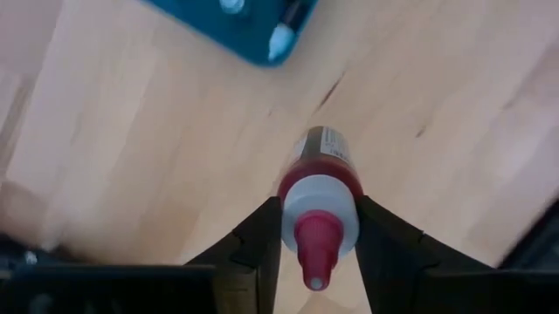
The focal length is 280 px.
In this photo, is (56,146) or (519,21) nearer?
(519,21)

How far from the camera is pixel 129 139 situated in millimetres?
266

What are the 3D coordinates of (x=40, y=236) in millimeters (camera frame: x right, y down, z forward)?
(-250, 80, 290)

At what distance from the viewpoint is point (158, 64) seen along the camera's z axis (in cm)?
25.1

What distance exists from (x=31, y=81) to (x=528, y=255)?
504 millimetres

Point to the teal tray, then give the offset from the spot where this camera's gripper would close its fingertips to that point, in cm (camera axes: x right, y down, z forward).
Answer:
(229, 28), offset (-5.5, -13.1, 13.1)

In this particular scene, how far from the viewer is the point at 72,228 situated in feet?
0.941

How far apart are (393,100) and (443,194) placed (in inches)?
4.05

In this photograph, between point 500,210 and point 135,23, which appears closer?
point 135,23

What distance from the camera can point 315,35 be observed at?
9.55 inches

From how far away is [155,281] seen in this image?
0.115ft

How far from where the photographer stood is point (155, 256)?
291mm

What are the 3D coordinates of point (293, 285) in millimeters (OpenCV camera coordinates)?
(12, 131, 293)

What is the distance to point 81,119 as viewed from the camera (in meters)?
0.263

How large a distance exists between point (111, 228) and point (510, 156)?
0.393 metres

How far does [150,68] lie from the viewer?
0.252 meters

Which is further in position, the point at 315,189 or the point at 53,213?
the point at 53,213

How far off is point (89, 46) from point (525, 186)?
0.422 metres
